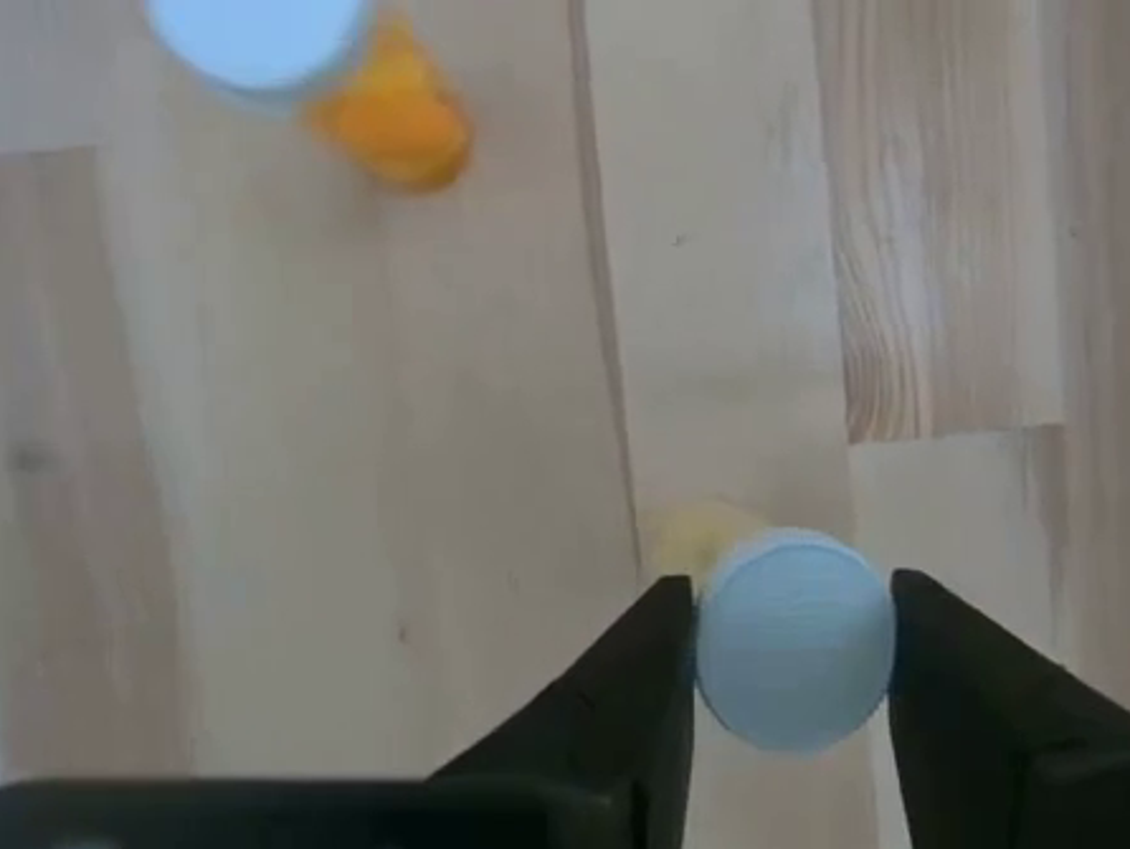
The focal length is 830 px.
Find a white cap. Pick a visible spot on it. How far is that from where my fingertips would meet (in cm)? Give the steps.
Where the fingertips would meet: pixel (759, 601), depth ≈ 10.9 cm
White cap: pixel (791, 642), depth ≈ 9.8 cm
Forward = object depth - fingertip depth = 9.8 - 10.9 = -1.1 cm
Right of the fingertips ≈ 0.3 cm
Down from the fingertips ≈ 0.3 cm
Distance = sqrt(forward^2 + right^2 + down^2) = sqrt((-1.1)^2 + 0.3^2 + 0.3^2) = 1.2 cm
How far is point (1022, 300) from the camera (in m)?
0.163
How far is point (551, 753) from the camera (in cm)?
6.2
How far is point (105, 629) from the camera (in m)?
0.168
